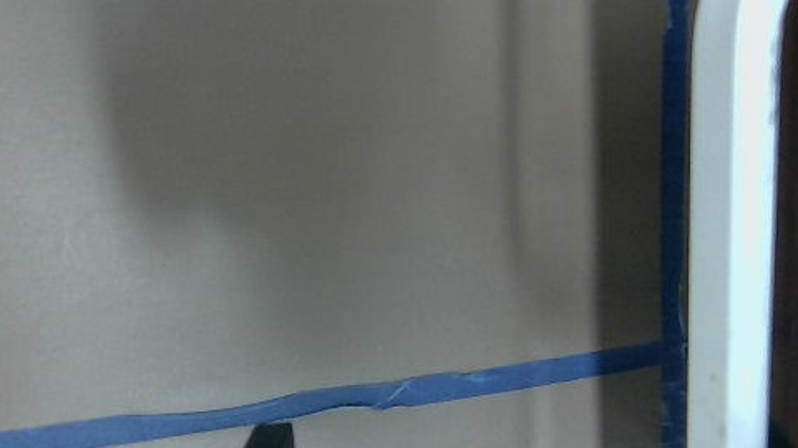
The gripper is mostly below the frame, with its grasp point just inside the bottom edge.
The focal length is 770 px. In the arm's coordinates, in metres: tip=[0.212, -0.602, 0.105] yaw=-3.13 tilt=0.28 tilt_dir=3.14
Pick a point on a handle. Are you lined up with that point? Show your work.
Handle: at (732, 266)
Where the gripper would land: (394, 300)
Gap right in the image ≈ 0.028 m
Gap up in the image ≈ 0.043 m
Image right, in the arm's axes = (cos(yaw), sin(yaw)) = (cos(-3.13), sin(-3.13)) = (-1.000, -0.012)
Image up, in the arm's axes = (-sin(yaw), cos(yaw)) = (0.012, -1.000)
Move = gap right * image right + gap up * image up = 0.028 * (-1.000, -0.012) + 0.043 * (0.012, -1.000) = (-0.027, -0.043) m
Goal = tip + move = (0.212, -0.602) + (-0.027, -0.043) = (0.185, -0.645) m
Length of the move = sqrt((-0.027)^2 + (-0.043)^2) = 0.051 m
Lined up (within 0.02 m)? 0.051 >= 0.02, so no
